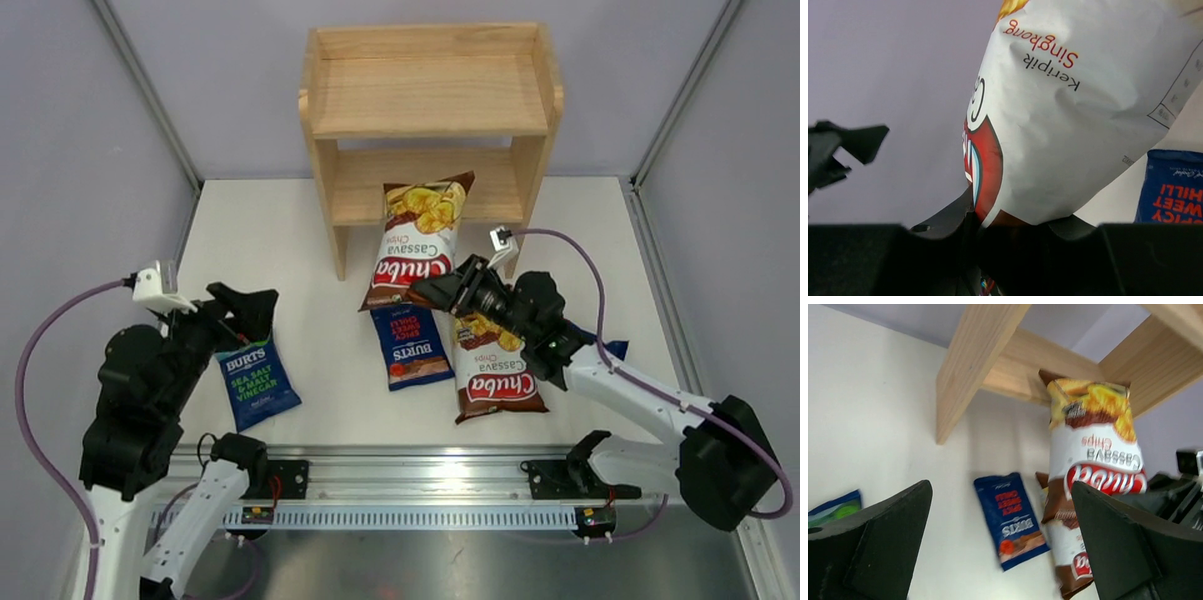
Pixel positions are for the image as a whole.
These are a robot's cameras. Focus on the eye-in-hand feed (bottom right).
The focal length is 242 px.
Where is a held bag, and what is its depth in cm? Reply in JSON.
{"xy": [1095, 445], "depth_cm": 33.8}
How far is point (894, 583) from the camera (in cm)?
9.8
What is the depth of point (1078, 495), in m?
0.14
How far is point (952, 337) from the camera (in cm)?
69.8
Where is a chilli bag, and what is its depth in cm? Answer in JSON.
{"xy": [1011, 519], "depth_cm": 51.7}
